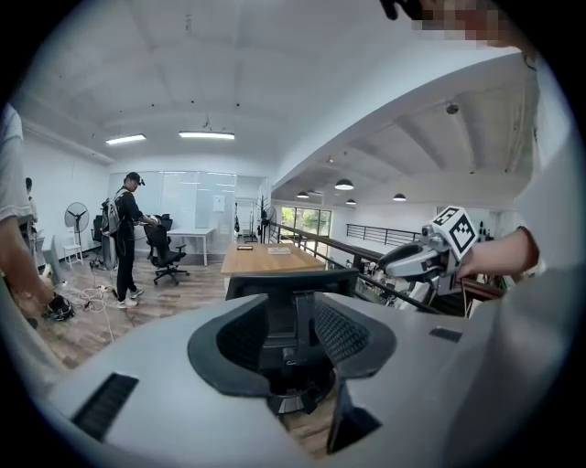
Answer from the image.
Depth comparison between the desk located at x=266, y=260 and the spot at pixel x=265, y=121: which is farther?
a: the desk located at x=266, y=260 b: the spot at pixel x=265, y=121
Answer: b
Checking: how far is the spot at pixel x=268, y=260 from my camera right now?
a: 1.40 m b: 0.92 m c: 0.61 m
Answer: a
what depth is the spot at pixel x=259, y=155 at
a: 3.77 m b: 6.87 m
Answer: a
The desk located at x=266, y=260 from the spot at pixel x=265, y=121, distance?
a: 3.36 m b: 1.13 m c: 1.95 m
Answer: a
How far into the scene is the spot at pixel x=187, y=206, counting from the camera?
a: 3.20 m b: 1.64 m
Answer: a
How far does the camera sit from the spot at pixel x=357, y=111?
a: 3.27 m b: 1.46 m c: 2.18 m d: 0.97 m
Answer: d
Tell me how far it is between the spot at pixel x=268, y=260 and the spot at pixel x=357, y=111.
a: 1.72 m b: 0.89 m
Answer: a
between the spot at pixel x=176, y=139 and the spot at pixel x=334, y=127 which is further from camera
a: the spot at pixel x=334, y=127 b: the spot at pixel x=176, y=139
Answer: b
